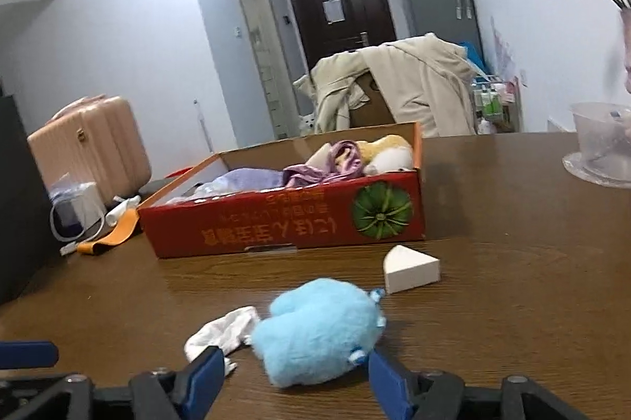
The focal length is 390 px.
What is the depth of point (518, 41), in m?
1.39
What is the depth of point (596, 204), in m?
0.33
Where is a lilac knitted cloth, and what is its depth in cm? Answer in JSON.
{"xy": [301, 174], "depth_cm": 48.6}
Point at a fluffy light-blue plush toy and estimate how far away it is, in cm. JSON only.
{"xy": [321, 330], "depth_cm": 22.7}
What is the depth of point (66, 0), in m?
2.51
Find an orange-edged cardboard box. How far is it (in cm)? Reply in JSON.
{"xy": [364, 210], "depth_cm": 35.2}
